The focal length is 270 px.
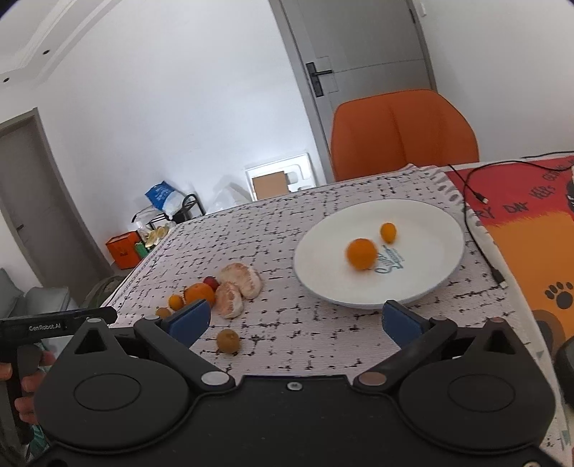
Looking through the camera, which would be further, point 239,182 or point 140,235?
point 140,235

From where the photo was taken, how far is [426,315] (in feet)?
0.77

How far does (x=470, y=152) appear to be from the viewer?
65.5cm

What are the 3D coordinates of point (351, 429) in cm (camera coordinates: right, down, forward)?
(1.1, 3.7, 4.1)

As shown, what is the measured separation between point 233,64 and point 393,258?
5.682ft

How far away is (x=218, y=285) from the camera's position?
14.96 inches

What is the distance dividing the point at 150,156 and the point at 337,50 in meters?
1.62

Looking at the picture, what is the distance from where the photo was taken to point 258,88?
1.56 metres

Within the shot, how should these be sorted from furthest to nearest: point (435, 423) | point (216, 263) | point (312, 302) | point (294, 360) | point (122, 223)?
point (122, 223) → point (216, 263) → point (312, 302) → point (294, 360) → point (435, 423)

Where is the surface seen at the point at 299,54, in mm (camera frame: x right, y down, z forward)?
(31, -1141, 1395)

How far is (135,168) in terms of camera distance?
6.436 feet

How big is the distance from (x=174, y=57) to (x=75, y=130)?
1.31 metres

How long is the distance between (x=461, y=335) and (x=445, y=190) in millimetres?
411

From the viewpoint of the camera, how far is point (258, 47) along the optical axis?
1.40 m

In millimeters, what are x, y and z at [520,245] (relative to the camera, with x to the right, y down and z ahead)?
(299, 12, 260)

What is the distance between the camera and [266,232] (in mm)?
482

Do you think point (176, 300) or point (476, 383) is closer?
point (476, 383)

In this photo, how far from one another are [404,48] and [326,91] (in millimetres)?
600

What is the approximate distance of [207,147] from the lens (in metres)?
1.82

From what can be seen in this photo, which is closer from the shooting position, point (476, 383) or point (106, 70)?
point (476, 383)

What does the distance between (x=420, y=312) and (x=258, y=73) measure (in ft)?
5.69

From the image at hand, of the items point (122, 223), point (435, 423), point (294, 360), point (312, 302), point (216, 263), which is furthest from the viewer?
point (122, 223)

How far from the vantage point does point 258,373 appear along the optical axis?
9.69 inches
